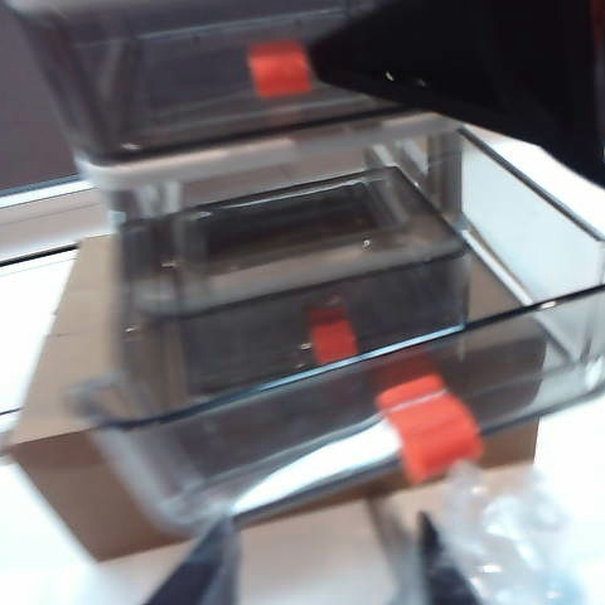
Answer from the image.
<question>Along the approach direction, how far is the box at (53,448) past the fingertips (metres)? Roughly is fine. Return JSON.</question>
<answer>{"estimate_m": 0.12}</answer>
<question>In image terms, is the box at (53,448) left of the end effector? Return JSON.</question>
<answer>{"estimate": true}</answer>
